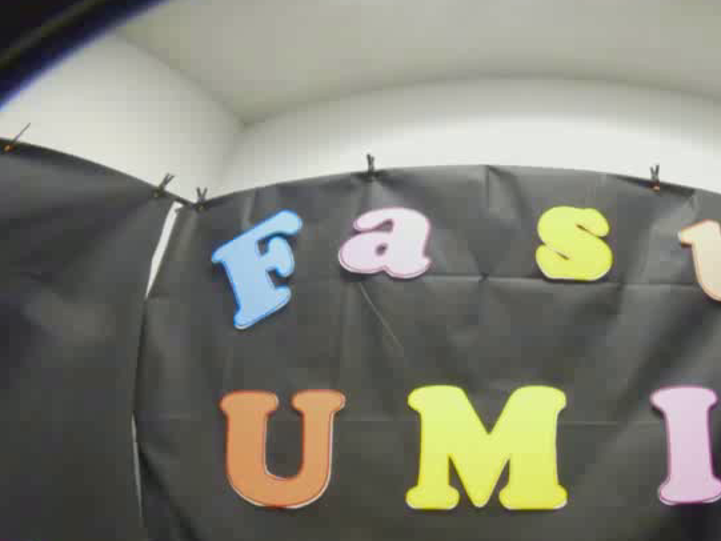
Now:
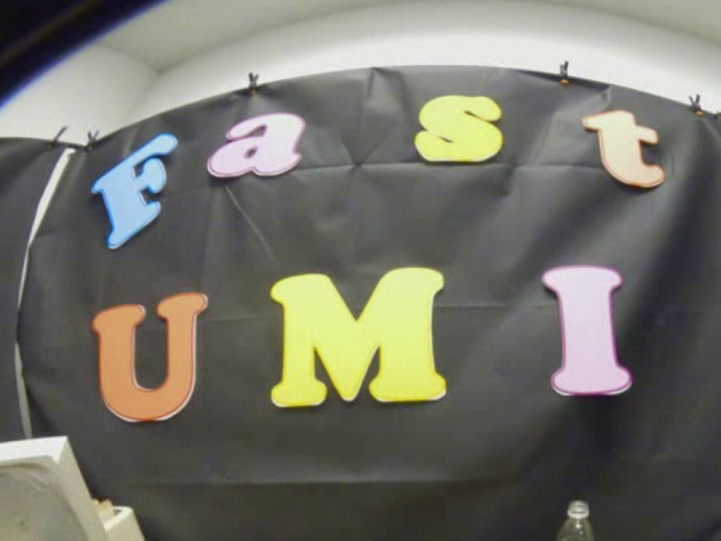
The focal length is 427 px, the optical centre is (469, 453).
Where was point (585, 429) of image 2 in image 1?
[683, 530]
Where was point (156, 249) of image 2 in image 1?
[287, 337]
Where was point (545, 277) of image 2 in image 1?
[653, 398]
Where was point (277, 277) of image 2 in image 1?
[414, 385]
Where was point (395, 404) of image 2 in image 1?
[521, 511]
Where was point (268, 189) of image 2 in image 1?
[400, 292]
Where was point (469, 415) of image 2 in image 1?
[586, 520]
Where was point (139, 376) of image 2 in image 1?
[270, 463]
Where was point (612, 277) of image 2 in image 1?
[709, 396]
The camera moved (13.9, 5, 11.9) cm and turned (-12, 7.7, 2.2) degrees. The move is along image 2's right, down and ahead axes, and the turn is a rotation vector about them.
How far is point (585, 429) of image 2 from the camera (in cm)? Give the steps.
In image 1: (683, 530)
Lens distortion: too large to triangulate
Depth by eye ≈ 86.3 cm
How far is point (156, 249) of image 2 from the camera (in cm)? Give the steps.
In image 1: (287, 337)
Lens distortion: too large to triangulate
Depth by eye ≈ 65.5 cm
